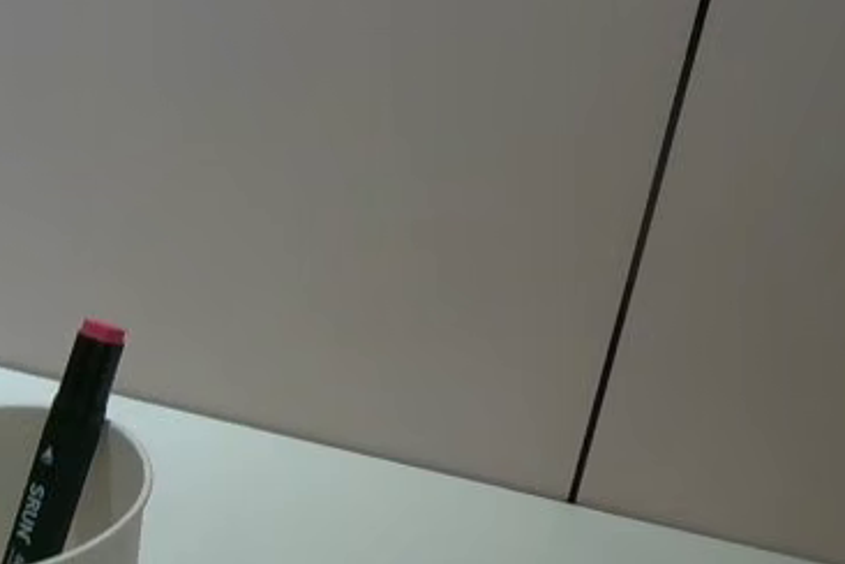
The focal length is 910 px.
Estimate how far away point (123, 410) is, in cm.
52.0
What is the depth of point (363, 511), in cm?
48.1
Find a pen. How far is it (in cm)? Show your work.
Pixel: (61, 444)
Opposite edges: (41, 441), (93, 458)
Span in the image = sqrt((93 - 41)^2 + (458 - 441)^2) = 55 px
Real span: about 1.8 cm
Depth = focal length * real span / span in the image = 910 * 1.8 / 55 = 29.8 cm
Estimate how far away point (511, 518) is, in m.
0.500
